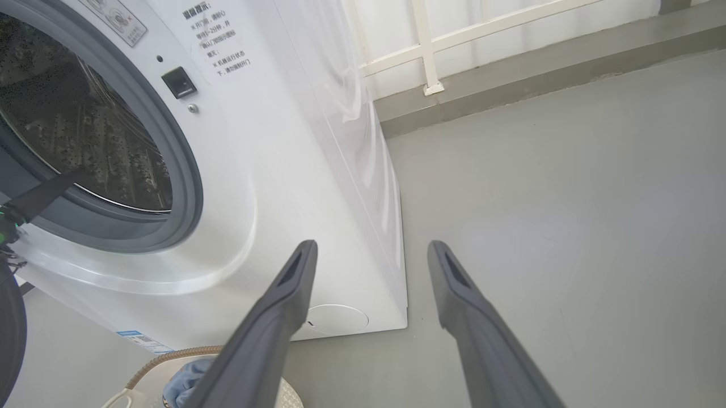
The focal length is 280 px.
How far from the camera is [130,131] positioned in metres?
0.548

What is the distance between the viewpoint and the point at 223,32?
178 mm

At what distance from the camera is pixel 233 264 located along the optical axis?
34.4 cm

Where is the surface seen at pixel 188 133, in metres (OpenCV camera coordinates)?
(-0.159, -0.061, 0.248)

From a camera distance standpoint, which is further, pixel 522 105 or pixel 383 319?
pixel 522 105

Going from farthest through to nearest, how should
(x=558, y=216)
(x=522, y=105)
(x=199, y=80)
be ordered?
1. (x=522, y=105)
2. (x=558, y=216)
3. (x=199, y=80)

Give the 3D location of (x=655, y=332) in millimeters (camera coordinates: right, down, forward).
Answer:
(362, 165, 323)

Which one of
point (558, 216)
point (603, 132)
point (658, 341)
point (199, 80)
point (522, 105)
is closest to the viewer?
point (199, 80)

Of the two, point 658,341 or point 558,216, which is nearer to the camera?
point 658,341

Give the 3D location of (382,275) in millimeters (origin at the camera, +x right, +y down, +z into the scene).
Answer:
(22, 92, 341)

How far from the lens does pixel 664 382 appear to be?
28.7 centimetres

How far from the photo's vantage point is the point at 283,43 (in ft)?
0.654

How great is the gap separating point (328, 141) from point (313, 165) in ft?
0.100

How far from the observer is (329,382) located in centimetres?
43.2

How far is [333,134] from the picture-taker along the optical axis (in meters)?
0.273

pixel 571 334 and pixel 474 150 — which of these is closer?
pixel 571 334

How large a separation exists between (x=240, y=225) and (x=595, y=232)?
54.1 cm

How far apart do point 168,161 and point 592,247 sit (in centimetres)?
59.1

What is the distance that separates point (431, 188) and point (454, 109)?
1.027ft

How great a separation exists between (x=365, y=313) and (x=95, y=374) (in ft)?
2.164

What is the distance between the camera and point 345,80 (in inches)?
14.85

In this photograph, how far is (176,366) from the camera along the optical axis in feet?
1.346

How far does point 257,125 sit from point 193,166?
0.104m
